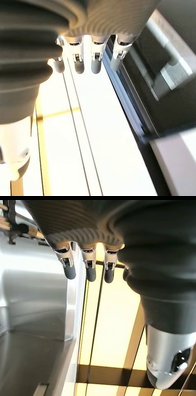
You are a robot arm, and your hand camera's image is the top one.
[request] Let me know the depth of point [31, 28].
[reply] 4.6 centimeters
[request] Please report the distance between the lens and point [0, 159].
[reply] 6.1 centimeters
[request] what's the real distance point [0, 159] to point [118, 22]
[reply] 9.7 centimeters
[request] Distance between point [43, 81] and point [108, 22] please
[reply] 4.6 centimeters
[request] Estimate how far point [31, 28] lies from point [26, 95] in the physical scene.
[reply] 2.9 centimeters
[request] What's the camera's distance to point [43, 81]?
[reply] 6.4 centimeters
